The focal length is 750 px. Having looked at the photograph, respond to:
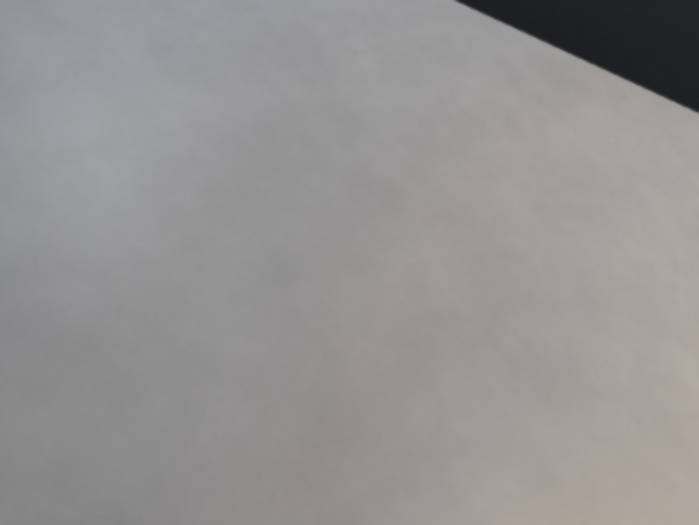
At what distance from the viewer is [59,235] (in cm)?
44.2

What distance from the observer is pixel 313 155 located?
1.812 feet

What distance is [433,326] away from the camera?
1.631 ft

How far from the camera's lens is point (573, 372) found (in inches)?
20.30

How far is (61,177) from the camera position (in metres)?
0.466

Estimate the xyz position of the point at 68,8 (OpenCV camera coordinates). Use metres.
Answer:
(-0.200, -0.180, 0.554)

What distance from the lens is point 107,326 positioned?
418mm

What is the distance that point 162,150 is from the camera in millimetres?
506

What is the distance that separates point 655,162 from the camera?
0.701 m

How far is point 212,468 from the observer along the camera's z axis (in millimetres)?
390

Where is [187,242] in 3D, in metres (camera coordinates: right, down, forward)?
(-0.100, -0.012, 0.469)

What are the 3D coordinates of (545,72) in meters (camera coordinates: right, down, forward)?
(0.185, -0.179, 0.724)
